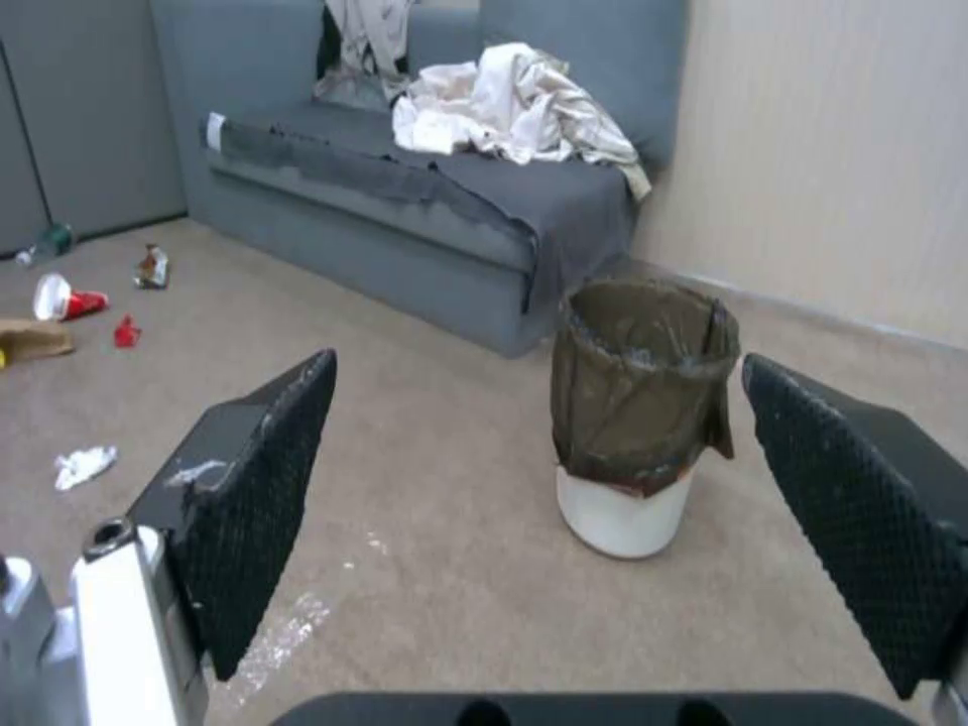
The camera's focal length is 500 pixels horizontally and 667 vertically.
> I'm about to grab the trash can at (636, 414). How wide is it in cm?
23.9 centimeters.
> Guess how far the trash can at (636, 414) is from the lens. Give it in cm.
62.1 centimeters.
